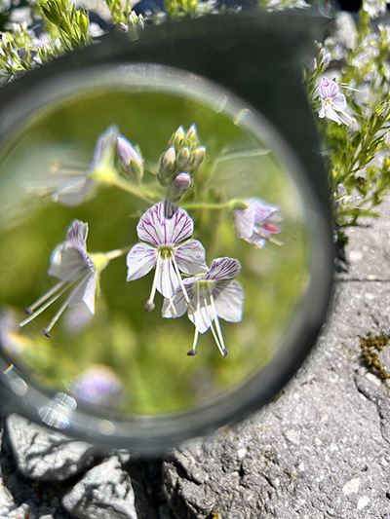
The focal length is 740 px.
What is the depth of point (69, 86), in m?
0.087
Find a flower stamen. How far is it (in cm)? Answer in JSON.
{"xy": [196, 325], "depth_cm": 9.3}
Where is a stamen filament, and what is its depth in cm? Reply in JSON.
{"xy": [63, 306], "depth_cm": 9.3}
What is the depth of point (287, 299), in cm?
9.0
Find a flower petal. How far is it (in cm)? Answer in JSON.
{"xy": [165, 225], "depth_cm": 8.9}
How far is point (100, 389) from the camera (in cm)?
9.6
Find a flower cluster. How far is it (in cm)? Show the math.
Pixel: (154, 238)
Opposite edges: (45, 193), (240, 269)
Span in pixels = √((240 − 45)² + (269 − 193)²) = 209 px
Real span ≈ 2.5 cm
Depth = focal length × real span / span in pixels = 740 × 2.5 / 209 = 8.9 cm
